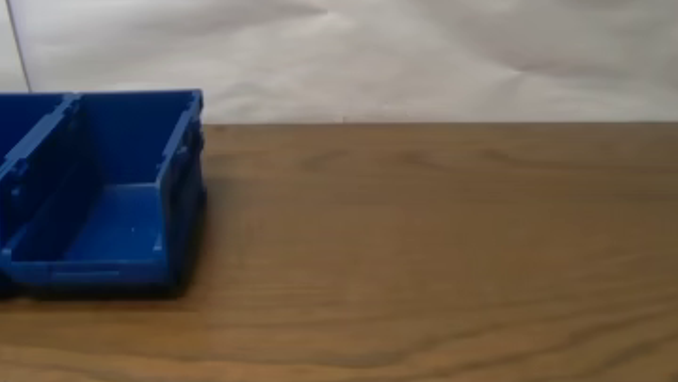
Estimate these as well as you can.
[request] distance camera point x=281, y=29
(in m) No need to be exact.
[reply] 0.57 meters
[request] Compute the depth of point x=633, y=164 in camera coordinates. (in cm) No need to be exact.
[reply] 54 centimeters
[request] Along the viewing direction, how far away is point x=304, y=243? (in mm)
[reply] 436 millimeters
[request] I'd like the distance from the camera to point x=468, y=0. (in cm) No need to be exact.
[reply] 56 centimeters
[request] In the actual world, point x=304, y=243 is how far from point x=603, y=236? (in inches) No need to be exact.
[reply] 8 inches
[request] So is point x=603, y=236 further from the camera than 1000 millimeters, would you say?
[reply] no
